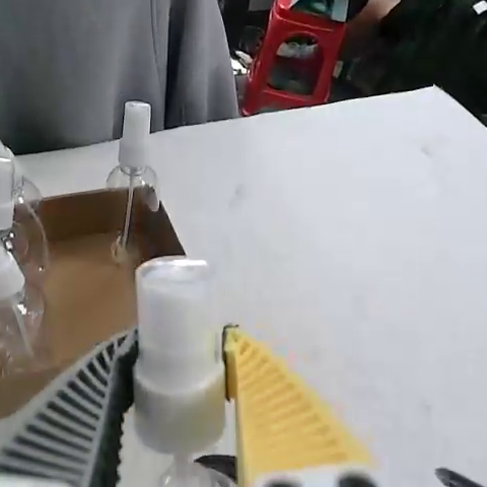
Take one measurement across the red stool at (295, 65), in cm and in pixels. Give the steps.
Actual size: about 26.6 cm
Opposite edges: (257, 55), (331, 74)
Size in pixels = sqrt((331 - 257)^2 + (74 - 55)^2) = 76 px
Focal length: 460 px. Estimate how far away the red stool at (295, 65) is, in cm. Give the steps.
Depth = focal length * actual size / size in pixels = 460 * 26.6 / 76 = 161.0 cm
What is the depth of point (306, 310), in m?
0.395
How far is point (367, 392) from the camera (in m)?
0.354
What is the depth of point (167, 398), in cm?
10.8
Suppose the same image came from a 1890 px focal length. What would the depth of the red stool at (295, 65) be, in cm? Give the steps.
Depth = focal length * actual size / size in pixels = 1890 * 26.6 / 76 = 661.5 cm
